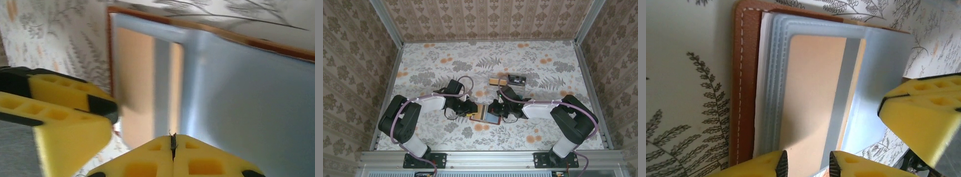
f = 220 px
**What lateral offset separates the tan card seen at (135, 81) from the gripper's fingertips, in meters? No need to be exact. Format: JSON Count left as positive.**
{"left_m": 0.02}

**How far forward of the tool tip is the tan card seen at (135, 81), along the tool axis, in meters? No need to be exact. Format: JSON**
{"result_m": 0.05}

